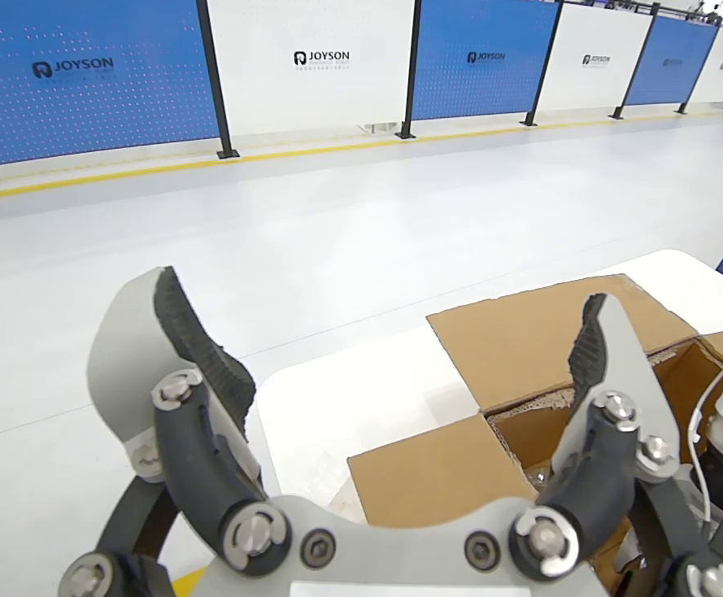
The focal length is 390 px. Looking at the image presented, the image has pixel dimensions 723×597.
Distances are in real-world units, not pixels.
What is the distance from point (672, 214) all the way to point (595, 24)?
2.03 meters

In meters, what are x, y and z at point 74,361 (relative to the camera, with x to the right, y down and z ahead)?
(-0.983, 0.215, 1.393)

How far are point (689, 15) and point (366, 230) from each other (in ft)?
14.69

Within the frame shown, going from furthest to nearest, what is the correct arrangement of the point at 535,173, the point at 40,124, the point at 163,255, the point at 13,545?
the point at 535,173, the point at 40,124, the point at 163,255, the point at 13,545

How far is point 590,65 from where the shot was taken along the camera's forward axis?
330.7cm

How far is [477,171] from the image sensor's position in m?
2.66

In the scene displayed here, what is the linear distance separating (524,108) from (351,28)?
5.869 ft

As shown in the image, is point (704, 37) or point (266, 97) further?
point (704, 37)

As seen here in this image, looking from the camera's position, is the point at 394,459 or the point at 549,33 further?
the point at 549,33

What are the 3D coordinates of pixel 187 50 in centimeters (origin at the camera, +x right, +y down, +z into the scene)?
(-102.0, -144.1, 223.0)

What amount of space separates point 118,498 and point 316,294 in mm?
918

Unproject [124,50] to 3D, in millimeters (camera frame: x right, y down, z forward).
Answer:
(-1320, -1366, 2118)

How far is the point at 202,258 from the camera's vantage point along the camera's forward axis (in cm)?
182.5

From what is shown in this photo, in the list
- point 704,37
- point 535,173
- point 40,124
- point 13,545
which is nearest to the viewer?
point 13,545

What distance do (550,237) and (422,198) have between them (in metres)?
0.77

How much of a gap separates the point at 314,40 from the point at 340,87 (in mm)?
341

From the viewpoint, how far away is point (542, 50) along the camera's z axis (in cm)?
305.5

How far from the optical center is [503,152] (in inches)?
115.43

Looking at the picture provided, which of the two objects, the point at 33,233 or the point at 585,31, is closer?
the point at 33,233

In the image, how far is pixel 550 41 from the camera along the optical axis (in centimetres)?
303.1

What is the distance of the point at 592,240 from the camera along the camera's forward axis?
203.6 centimetres

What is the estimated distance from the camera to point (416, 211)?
2.19 meters

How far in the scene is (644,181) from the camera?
2.67 meters
